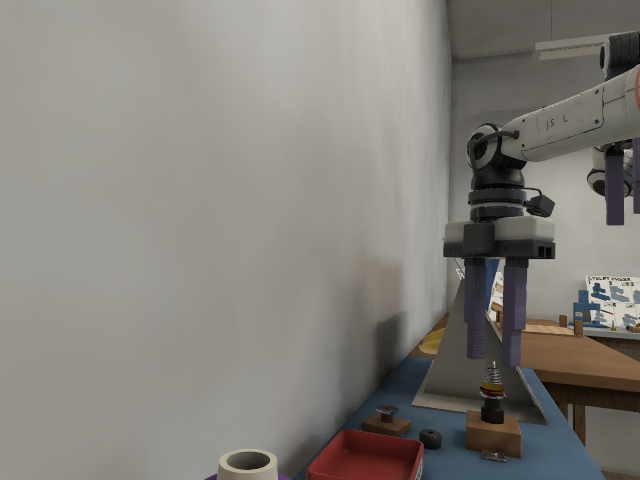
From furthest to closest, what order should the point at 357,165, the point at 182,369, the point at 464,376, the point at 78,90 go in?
the point at 464,376 > the point at 357,165 > the point at 182,369 > the point at 78,90

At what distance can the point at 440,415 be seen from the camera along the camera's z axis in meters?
0.641

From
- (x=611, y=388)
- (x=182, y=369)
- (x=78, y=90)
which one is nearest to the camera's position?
(x=78, y=90)

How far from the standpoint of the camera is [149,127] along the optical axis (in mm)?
235

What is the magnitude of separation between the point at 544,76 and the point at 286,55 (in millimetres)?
2811

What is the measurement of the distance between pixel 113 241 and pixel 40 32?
9.3cm

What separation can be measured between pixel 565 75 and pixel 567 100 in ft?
8.726

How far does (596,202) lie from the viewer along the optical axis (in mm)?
2530

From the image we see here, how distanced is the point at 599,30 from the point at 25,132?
3080 millimetres

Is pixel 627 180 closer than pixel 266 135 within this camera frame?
No

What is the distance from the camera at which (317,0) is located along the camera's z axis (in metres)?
0.476

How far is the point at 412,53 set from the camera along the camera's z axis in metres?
1.169

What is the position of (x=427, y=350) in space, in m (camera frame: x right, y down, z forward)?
(0.301, 0.309, 1.222)

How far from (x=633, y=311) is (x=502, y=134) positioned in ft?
7.642

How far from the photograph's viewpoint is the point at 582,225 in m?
2.543

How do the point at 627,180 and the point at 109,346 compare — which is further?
the point at 627,180

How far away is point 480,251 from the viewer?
523mm

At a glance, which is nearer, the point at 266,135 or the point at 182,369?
the point at 182,369

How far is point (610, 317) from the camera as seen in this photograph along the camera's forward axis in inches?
90.51

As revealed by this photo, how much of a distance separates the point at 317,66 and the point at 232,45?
0.184 metres

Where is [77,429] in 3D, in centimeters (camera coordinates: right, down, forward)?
(-10.9, 8.5, 19.6)

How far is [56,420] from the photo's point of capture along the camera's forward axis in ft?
0.609

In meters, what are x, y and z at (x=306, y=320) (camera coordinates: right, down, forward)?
(-0.014, 0.085, 0.461)
